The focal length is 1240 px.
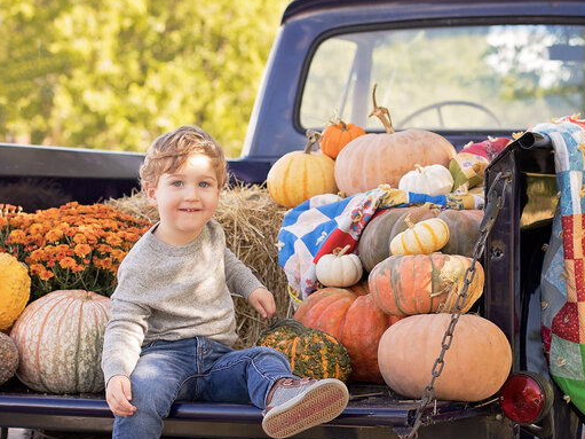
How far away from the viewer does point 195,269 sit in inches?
138

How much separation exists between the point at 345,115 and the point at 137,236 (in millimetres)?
1731

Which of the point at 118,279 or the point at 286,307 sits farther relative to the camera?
the point at 286,307

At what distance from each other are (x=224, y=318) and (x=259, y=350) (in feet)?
0.83

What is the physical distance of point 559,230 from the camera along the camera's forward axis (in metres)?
3.13

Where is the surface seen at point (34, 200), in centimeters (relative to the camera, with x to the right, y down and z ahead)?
(-84, -6, 409)

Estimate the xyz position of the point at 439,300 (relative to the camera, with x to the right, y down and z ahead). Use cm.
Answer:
(37, 21, 315)

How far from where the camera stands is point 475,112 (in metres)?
5.32

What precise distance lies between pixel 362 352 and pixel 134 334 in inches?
24.6

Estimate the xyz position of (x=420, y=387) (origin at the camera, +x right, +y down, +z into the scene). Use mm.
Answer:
(310, 407, 2980)

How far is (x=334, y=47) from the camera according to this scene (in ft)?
17.8

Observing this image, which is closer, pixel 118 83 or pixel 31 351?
pixel 31 351

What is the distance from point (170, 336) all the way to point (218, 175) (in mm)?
467

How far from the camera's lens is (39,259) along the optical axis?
3721 millimetres

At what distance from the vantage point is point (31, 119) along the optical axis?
22.3 m

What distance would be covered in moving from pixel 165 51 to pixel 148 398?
63.1 ft

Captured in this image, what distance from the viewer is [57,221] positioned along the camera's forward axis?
12.6 feet

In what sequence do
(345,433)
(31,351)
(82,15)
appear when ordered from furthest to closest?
(82,15) > (31,351) > (345,433)

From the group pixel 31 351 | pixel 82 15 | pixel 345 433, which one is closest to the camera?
pixel 345 433

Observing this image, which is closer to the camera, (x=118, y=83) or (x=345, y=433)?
(x=345, y=433)

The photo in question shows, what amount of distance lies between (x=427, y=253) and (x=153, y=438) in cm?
87

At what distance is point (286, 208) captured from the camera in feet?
14.2

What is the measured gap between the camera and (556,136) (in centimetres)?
305
